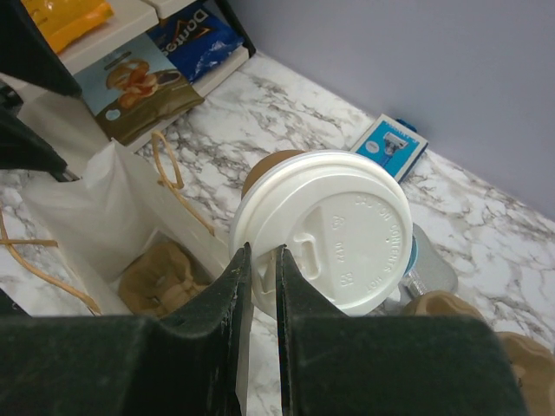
[request] How far away from the viewer does the spot at (x=230, y=211) sit, in cm? Digits only.
[reply] 61.8
[request] Assess if the spot at (x=386, y=52) is at a larger distance from the camera than the spot at (x=101, y=191).
[reply] Yes.
[request] am i right that the spot at (x=530, y=321) is further from camera than the spot at (x=475, y=177)
[reply] No.
[request] Who's closer to the camera, the spot at (x=239, y=376) or the spot at (x=101, y=70)?
[reply] spot at (x=239, y=376)
